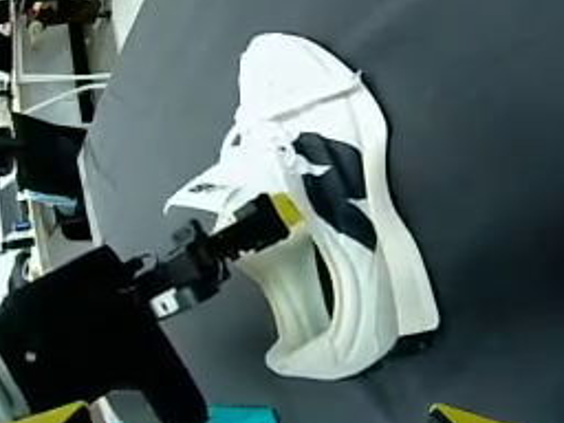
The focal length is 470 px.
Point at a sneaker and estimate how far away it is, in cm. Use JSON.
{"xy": [305, 139], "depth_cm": 33.2}
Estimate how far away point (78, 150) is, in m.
2.35
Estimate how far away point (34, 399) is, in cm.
18.2
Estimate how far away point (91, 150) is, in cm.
105.6
